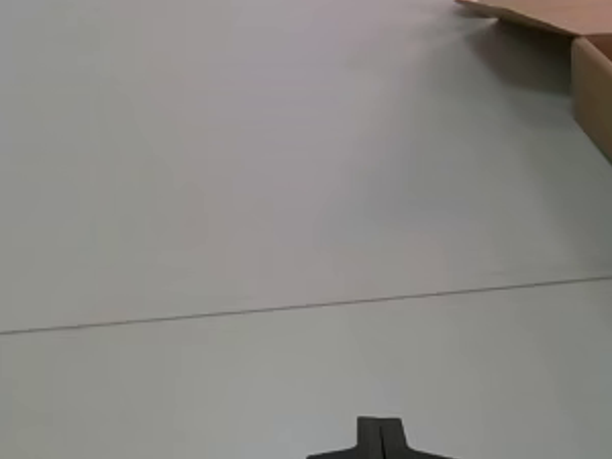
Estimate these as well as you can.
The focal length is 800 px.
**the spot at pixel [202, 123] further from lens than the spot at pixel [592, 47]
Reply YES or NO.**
YES

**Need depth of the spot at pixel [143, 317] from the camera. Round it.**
Approx. 37 centimeters

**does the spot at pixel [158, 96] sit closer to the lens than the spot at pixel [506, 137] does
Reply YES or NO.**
NO

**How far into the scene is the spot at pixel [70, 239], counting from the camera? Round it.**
Approx. 43 centimeters

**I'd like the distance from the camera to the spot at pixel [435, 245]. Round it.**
Approx. 39 centimeters

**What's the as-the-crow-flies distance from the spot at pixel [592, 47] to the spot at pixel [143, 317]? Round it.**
Approx. 28 centimeters

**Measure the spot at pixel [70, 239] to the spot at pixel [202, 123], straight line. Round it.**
Approx. 13 centimeters

